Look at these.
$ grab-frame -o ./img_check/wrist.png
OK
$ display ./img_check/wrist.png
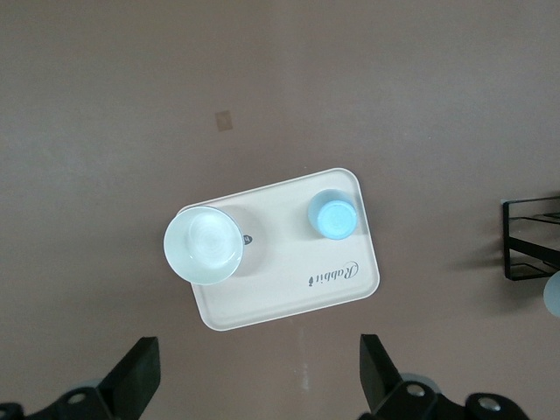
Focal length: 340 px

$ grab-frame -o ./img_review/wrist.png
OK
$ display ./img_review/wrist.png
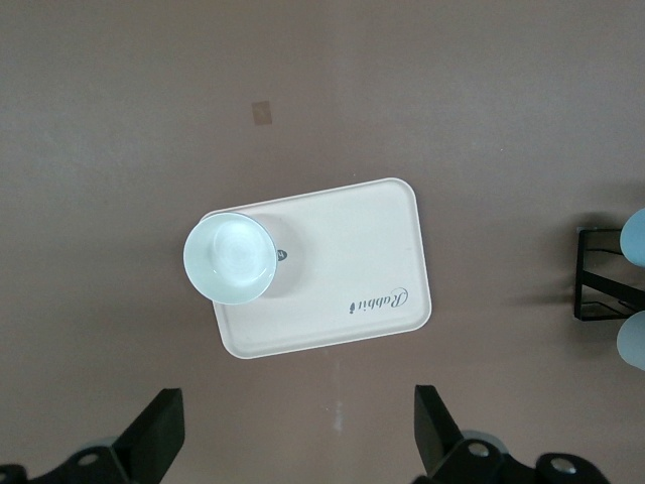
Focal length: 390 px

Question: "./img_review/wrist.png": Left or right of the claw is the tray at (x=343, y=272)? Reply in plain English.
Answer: The side of the gripper that the tray at (x=343, y=272) is on is the right.

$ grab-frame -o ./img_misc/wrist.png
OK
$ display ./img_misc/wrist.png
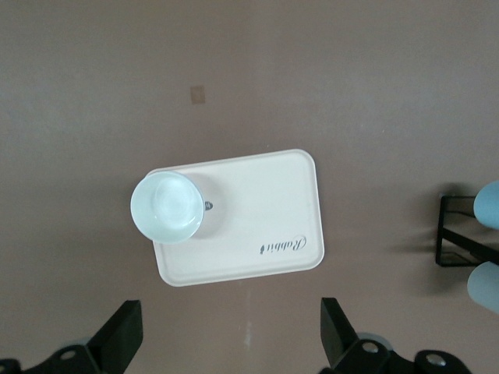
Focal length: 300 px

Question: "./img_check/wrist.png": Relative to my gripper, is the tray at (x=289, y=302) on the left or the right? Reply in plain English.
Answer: In the photo, the tray at (x=289, y=302) is found to the right of the gripper.

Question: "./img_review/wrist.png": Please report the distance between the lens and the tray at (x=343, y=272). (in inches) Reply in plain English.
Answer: The depth at the tray at (x=343, y=272) is 21.8 in.

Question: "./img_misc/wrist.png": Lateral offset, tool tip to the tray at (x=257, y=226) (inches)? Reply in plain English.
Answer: The left/right displacement of the tray at (x=257, y=226) relative to the tool tip is 0.8 in to the right.

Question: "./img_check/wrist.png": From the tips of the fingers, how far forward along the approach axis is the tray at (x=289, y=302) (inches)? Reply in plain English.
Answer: Measured along the approach axis, the fingertips are short of the tray at (x=289, y=302) by 15.6 in.

